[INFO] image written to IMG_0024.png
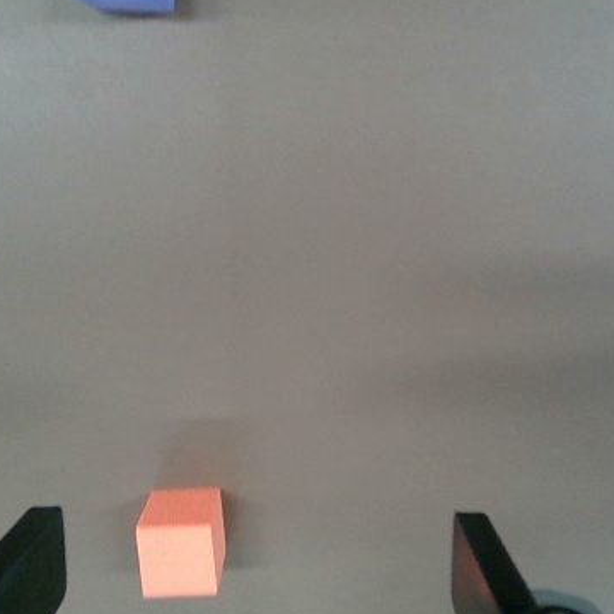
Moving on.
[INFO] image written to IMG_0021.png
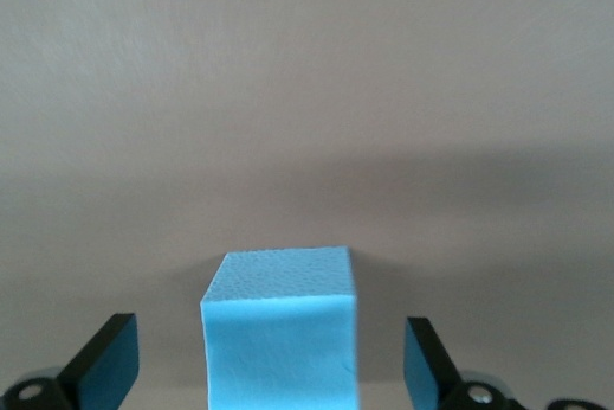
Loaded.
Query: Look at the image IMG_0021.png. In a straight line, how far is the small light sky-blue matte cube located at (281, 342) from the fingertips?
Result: 0.8 cm
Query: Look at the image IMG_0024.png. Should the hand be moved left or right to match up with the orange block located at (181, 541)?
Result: Left
